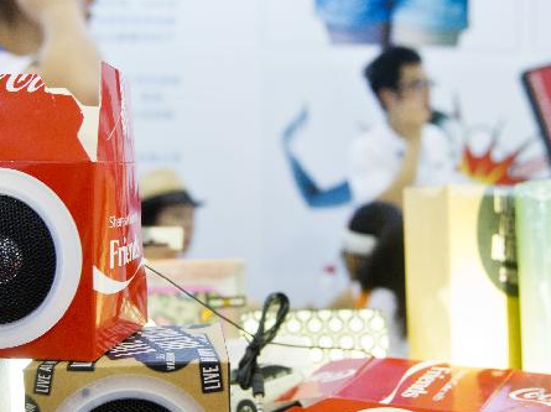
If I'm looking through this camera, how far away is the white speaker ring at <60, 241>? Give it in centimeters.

40.4

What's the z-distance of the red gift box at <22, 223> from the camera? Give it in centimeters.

40.5

